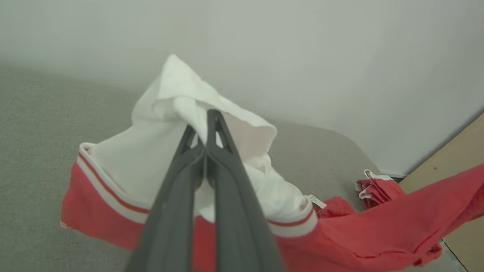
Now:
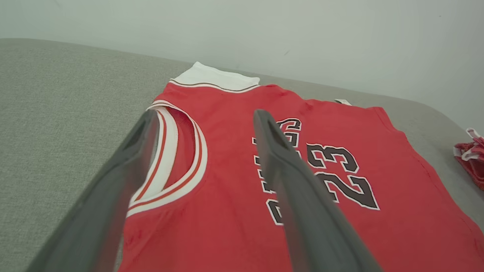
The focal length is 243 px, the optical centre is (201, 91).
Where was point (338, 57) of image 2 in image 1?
[269, 86]
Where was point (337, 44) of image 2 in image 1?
[269, 74]
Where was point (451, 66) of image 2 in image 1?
[365, 99]
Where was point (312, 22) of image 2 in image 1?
[246, 53]
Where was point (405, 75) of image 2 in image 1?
[327, 105]
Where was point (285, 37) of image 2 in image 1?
[221, 65]
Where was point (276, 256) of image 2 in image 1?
out of view
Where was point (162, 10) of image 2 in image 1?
[95, 28]
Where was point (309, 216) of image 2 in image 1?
on the gripper
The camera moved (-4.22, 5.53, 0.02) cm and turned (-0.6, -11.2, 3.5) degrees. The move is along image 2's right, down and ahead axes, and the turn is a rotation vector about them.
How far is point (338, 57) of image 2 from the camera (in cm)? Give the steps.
Same point in image 1: (269, 86)
Lens distortion: small
Corrected for the turn = (269, 86) rotated by (0.6, 11.2, -3.5) degrees = (323, 77)
Shift in y = 77 - 57 = 20 px
Pixels from centre = 77 - 91 = -14 px
Depth = (focal length * move down - pixels from centre * move ahead) / shift = (243 * 5.53 - (-14) * 0.02) / 20 = (1343.79 - (-0.28)) / 20 = 1344.07 / 20 = 67.2 cm
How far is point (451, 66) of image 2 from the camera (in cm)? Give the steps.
Same point in image 1: (365, 99)
Lens distortion: too large to triangulate
Depth ≈ 70.6 cm
